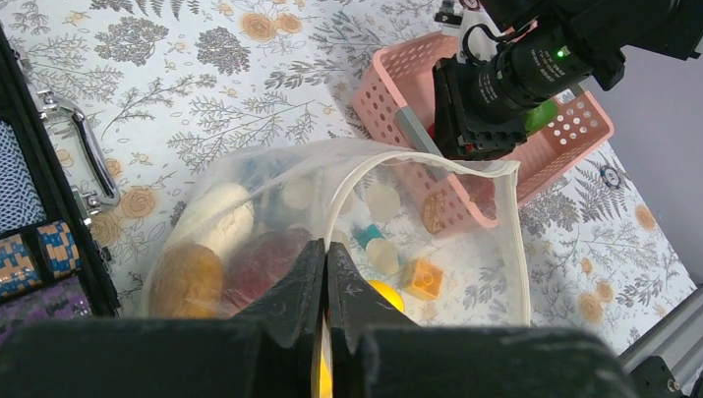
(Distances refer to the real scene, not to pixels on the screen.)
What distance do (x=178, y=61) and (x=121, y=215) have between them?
174 millimetres

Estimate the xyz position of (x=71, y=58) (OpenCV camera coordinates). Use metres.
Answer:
(-0.262, -0.131, 0.378)

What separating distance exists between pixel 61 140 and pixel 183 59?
0.144 metres

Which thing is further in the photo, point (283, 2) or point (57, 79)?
point (283, 2)

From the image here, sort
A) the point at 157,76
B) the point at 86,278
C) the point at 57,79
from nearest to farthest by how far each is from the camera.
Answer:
1. the point at 86,278
2. the point at 57,79
3. the point at 157,76

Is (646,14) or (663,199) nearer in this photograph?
(646,14)

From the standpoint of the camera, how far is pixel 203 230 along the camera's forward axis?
30.7cm

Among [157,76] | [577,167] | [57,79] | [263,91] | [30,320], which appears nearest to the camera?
[30,320]

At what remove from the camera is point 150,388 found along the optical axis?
0.030m

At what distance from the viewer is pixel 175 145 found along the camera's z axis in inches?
15.39

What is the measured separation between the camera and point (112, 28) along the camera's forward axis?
407 mm

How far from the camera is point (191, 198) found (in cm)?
37.5

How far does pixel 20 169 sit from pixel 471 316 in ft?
1.442

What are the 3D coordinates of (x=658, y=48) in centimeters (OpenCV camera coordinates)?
(20.1, -9.9, 28.4)

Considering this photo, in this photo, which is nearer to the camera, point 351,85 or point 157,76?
point 157,76

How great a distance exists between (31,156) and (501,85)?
1.264 ft

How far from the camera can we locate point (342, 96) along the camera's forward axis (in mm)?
497

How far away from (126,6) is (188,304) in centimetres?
33.0

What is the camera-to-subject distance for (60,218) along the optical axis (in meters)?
0.297

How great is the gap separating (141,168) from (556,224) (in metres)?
0.507

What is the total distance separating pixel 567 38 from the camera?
320 millimetres

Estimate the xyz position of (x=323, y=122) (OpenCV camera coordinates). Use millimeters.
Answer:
(-31, -86, 474)

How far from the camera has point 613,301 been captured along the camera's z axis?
562mm
